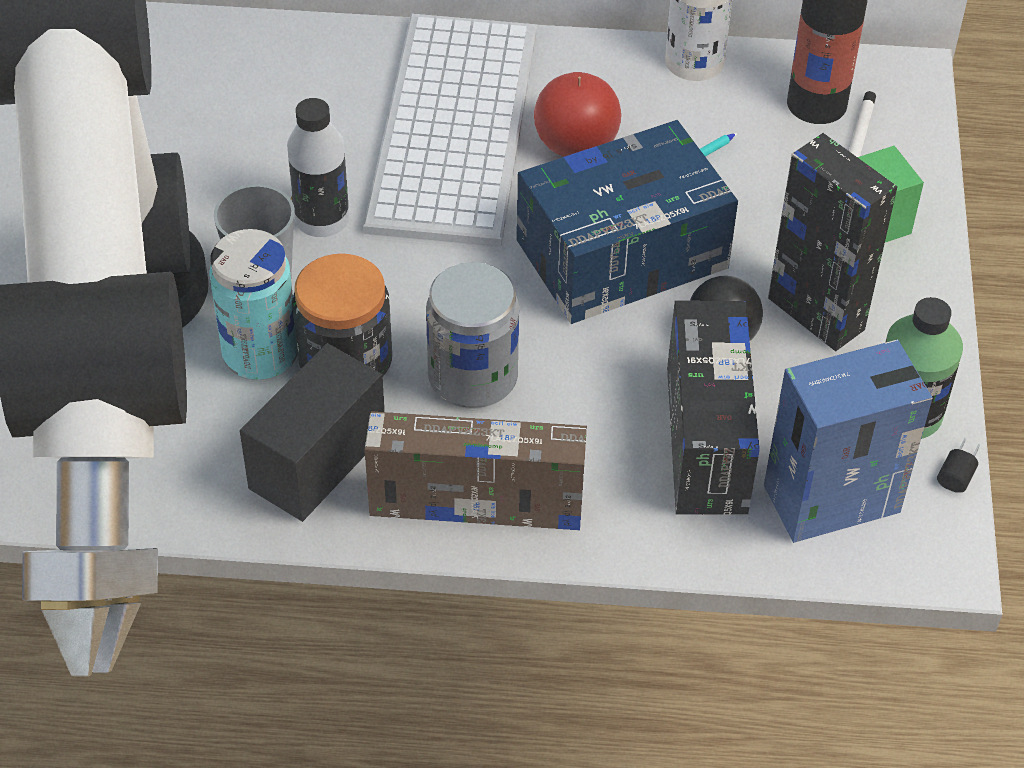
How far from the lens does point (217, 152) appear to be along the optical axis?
6.428 ft

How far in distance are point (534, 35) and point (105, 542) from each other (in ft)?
2.914

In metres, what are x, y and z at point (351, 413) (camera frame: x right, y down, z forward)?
(-0.132, 0.024, 1.667)

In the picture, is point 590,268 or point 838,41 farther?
point 838,41

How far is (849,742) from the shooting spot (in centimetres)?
255.7

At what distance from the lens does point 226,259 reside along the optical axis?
1695mm

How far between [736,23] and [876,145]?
0.731 feet

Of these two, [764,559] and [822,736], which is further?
[822,736]

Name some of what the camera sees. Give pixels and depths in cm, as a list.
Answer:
- jar [343,310]: 170.2 cm

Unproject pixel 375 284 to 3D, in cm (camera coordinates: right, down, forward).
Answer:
(-11.6, -8.5, 172.1)

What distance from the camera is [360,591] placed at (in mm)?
2691

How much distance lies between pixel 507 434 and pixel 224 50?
0.635 m

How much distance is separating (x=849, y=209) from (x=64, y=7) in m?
0.656

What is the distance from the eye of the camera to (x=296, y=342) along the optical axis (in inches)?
69.43

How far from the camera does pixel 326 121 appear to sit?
1799 mm

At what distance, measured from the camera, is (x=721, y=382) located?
1.667 m

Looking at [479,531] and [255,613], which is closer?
[479,531]

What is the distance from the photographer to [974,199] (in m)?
3.160
